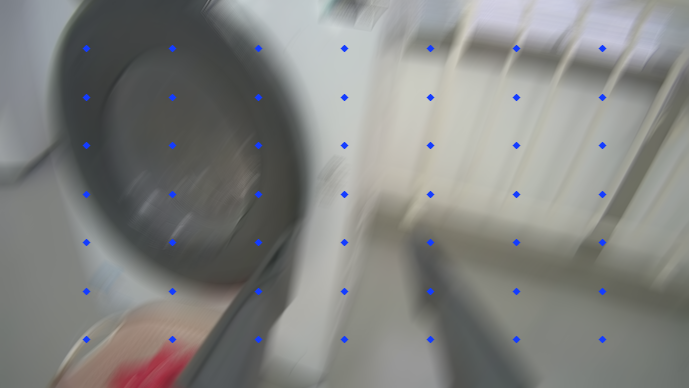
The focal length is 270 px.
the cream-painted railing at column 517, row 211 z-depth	47 inches
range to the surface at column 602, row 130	43 inches
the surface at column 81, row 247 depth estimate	35 inches
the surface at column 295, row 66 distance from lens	14 inches
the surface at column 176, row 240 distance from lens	20 inches
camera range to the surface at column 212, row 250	18 inches
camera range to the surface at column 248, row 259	17 inches
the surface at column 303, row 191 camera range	14 inches
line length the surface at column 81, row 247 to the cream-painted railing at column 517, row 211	69 inches
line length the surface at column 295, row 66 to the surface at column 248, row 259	12 inches
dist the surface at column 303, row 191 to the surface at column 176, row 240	12 inches
